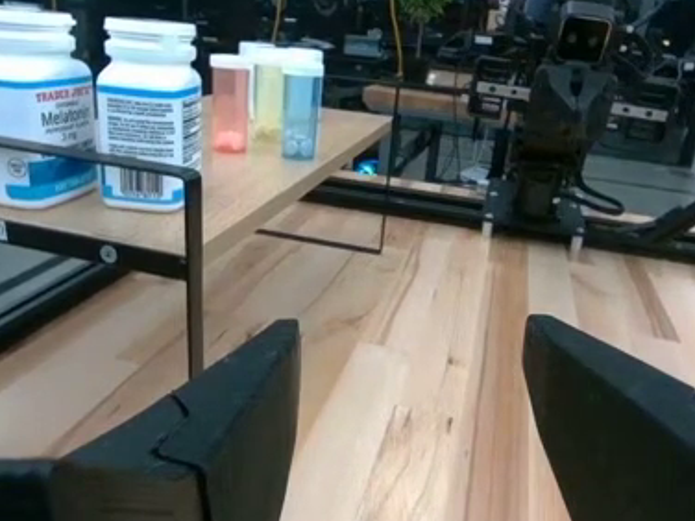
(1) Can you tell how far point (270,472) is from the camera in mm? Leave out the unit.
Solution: 84
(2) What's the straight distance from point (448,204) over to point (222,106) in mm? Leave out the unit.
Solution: 451
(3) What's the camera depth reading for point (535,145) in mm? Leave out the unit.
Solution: 686
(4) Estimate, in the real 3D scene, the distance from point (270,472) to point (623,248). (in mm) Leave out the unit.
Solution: 724
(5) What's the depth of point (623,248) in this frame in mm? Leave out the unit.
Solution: 719
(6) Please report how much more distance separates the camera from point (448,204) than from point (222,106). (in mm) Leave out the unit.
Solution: 395
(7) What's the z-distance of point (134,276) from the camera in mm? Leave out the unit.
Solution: 550
